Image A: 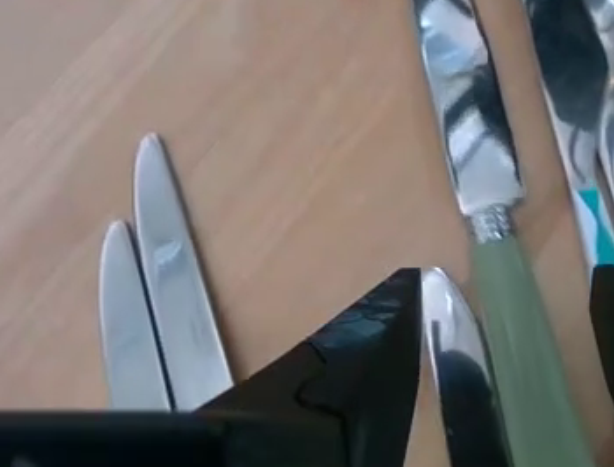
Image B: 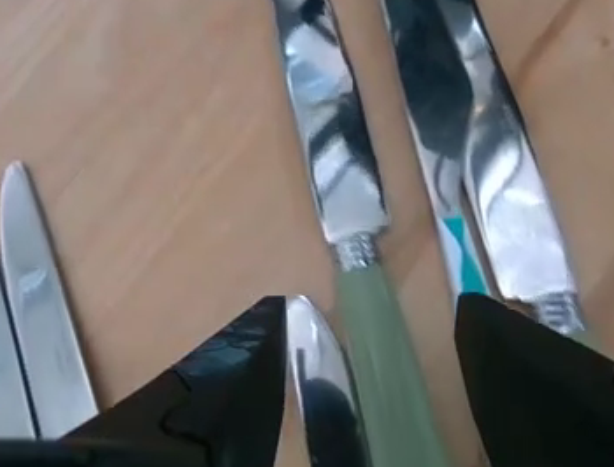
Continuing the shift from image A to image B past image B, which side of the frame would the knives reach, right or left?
Left

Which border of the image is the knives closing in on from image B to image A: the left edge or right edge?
Right edge

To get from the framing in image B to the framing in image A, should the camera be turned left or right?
Left

